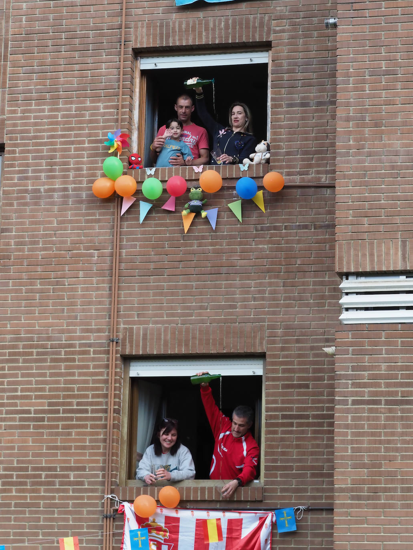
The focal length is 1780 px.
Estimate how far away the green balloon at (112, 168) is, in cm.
1957.8
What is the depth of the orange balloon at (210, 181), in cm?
1907.8
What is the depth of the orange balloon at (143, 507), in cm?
1751.6
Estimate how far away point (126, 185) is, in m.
19.406
